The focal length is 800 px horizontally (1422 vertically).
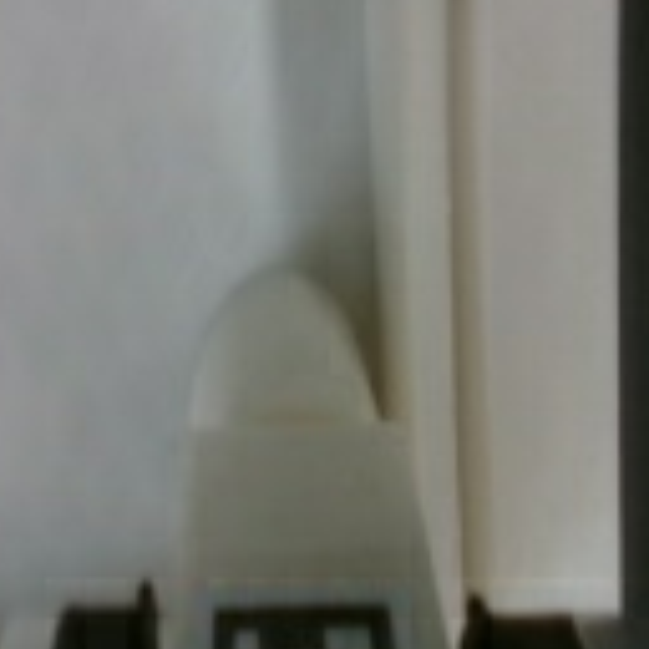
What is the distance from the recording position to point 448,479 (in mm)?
126

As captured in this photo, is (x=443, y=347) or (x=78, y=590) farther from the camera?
(x=78, y=590)

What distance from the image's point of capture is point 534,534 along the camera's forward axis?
130mm

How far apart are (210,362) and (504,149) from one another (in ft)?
0.171

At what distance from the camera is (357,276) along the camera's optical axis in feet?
0.467

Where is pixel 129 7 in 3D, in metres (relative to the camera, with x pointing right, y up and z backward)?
(-0.032, 0.029, -0.127)

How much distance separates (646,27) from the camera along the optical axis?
14.5 cm

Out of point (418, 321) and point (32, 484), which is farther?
point (32, 484)

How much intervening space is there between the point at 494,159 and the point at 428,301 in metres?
0.015

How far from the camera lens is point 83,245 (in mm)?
134

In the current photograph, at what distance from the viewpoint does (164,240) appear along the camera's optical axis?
136 mm

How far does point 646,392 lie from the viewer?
0.526 ft

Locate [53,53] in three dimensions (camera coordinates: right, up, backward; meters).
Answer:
(-0.044, 0.025, -0.127)

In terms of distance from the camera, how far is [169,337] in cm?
14.0

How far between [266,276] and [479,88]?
0.043 m

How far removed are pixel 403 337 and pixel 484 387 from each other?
0.013 m

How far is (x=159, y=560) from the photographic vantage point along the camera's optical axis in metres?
0.148

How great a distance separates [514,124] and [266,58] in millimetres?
41

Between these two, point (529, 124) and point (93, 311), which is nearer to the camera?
point (529, 124)

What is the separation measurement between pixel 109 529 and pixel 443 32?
79 mm

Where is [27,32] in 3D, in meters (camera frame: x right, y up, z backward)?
(-0.048, 0.027, -0.125)
